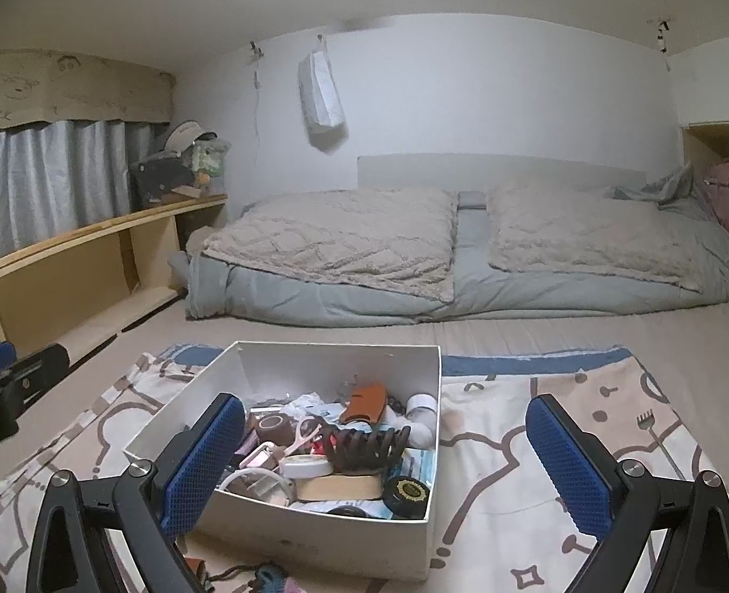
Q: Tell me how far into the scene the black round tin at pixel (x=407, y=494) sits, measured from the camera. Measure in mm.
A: 270 mm
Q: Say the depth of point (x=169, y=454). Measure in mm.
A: 72 mm
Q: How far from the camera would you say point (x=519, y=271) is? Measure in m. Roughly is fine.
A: 0.76 m
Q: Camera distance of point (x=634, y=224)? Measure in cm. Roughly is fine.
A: 72 cm
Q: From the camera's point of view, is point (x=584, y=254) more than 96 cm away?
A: no
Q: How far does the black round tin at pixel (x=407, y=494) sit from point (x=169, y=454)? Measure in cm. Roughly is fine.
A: 26 cm
